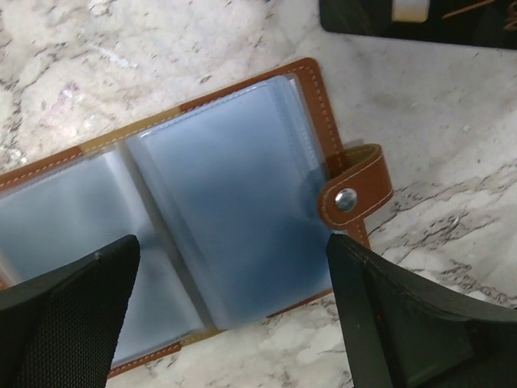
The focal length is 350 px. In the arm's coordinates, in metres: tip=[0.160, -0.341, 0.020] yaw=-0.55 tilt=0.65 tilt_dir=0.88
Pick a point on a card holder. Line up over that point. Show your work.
Card holder: at (210, 179)
Where the gripper would land: (232, 238)
Error right in the image ≈ -0.009 m
Error up in the image ≈ 0.026 m
Image right, in the arm's axes = (cos(yaw), sin(yaw)) = (cos(-0.55), sin(-0.55)) = (0.853, -0.523)
Image up, in the arm's axes = (-sin(yaw), cos(yaw)) = (0.523, 0.853)
Move = error right · image right + error up · image up = -0.009 · (0.853, -0.523) + 0.026 · (0.523, 0.853) = (0.006, 0.027) m
Goal = tip + move = (0.160, -0.341) + (0.006, 0.027) = (0.166, -0.314) m
Length of the move = √(0.006² + 0.027²) = 0.028 m
Lined up before moving (within 0.02 m)? 0.028 ≥ 0.02, so no
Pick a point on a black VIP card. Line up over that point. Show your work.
Black VIP card: at (488, 23)
Where the gripper would land: (232, 238)
Error right in the image ≈ 0.051 m
Error up in the image ≈ 0.072 m
Image right, in the arm's axes = (cos(yaw), sin(yaw)) = (cos(-0.55), sin(-0.55)) = (0.853, -0.523)
Image up, in the arm's axes = (-sin(yaw), cos(yaw)) = (0.523, 0.853)
Move = error right · image right + error up · image up = 0.051 · (0.853, -0.523) + 0.072 · (0.523, 0.853) = (0.081, 0.035) m
Goal = tip + move = (0.160, -0.341) + (0.081, 0.035) = (0.241, -0.306) m
Length of the move = √(0.081² + 0.035²) = 0.088 m
Lined up before moving (within 0.02 m)? 0.088 ≥ 0.02, so no
